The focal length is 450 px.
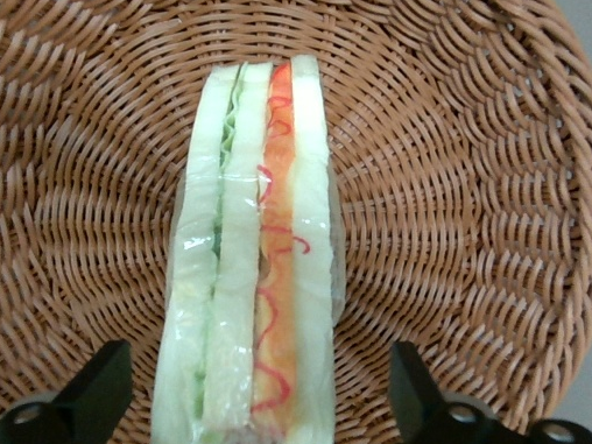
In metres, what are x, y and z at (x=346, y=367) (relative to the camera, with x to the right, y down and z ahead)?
(0.027, 0.076, 0.239)

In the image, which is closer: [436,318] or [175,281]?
[175,281]

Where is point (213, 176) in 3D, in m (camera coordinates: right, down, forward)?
(-0.028, -0.015, 0.152)

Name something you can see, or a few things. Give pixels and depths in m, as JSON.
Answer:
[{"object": "sandwich", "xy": [254, 293], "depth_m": 0.132}, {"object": "basket weave", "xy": [481, 153], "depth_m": 0.209}]

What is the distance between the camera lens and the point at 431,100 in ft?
0.688

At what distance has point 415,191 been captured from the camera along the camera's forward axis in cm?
21.6

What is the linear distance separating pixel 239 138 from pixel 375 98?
79mm

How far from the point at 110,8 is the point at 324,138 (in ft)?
0.373

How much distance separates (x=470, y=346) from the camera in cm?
21.9

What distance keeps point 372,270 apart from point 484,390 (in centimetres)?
7.3

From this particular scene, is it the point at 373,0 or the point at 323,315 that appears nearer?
the point at 323,315

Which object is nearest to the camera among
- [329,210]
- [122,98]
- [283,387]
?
[283,387]

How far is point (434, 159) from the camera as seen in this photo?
21.2cm

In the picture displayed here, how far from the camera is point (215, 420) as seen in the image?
118 millimetres

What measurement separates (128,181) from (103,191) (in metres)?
0.014

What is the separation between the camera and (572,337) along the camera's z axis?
0.615ft

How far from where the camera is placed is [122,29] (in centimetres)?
20.4

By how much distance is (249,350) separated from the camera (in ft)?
0.409
